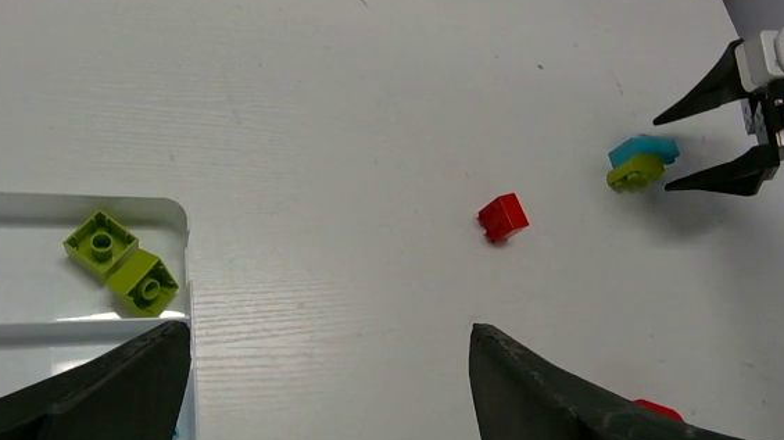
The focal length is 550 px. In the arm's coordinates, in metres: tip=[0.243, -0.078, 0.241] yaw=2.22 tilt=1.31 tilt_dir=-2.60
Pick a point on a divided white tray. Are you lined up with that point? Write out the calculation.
Divided white tray: at (10, 314)
Spot straight below the gripper: (207, 433)
Error right in the image ≈ -0.126 m
Error up in the image ≈ 0.063 m
Image right, in the arm's axes = (cos(yaw), sin(yaw)) = (cos(2.22), sin(2.22)) = (-0.605, 0.797)
Image up, in the arm's axes = (-sin(yaw), cos(yaw)) = (-0.797, -0.605)
Move = error right · image right + error up · image up = -0.126 · (-0.605, 0.797) + 0.063 · (-0.797, -0.605) = (0.026, -0.139) m
Goal = tip + move = (0.243, -0.078) + (0.026, -0.139) = (0.269, -0.217) m
Distance to move = √(0.026² + (-0.139)²) = 0.141 m
Lined up (within 0.02 m)? 0.141 ≥ 0.02, so no
